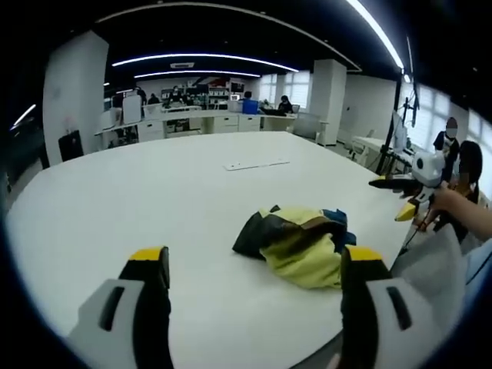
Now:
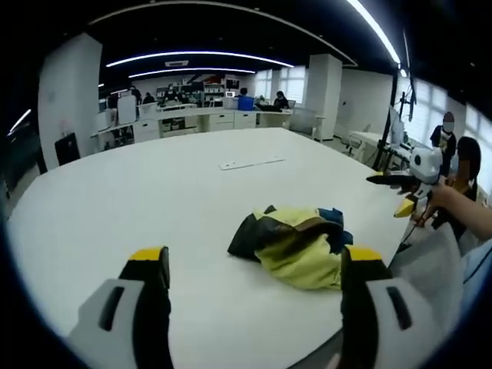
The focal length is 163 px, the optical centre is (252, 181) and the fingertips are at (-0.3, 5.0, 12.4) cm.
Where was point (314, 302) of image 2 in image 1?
[317, 301]
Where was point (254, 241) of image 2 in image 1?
[260, 239]
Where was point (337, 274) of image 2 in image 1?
[339, 274]
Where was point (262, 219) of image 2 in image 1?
[268, 217]
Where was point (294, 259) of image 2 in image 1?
[298, 257]
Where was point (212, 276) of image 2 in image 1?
[216, 274]
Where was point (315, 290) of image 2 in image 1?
[319, 289]
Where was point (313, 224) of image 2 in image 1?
[317, 223]
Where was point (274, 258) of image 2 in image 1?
[278, 256]
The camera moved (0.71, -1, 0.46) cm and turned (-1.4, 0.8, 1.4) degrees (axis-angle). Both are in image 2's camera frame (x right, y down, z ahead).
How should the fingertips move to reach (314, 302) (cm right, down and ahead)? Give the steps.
Match in image 1: (317, 301)
Lens distortion: too large to triangulate
Depth ~ 19.8 cm
Right of the camera ~ 10.2 cm
Down from the camera ~ 20.1 cm
Offset = (right, down, depth) - fingertips = (10.2, 20.1, 19.8) - (-0.3, 5.0, 12.4) = (10.5, 15.1, 7.4) cm
Between the fingers? no
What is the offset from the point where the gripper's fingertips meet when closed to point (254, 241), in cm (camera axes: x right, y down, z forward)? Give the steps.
Match in image 1: (260, 239)
Lens distortion: small
Without the rotation = (260, 239) rotated by (1.4, -0.8, -1.4) degrees = (259, 234)
Parallax in y = 234 - 241 = -7 px, too small to triangulate
Depth ~ 26.6 cm
Right of the camera ~ 0.3 cm
Down from the camera ~ 10.3 cm
Offset = (right, down, depth) - fingertips = (0.3, 10.3, 26.6) - (-0.3, 5.0, 12.4) = (0.6, 5.3, 14.2) cm
Between the fingers? no
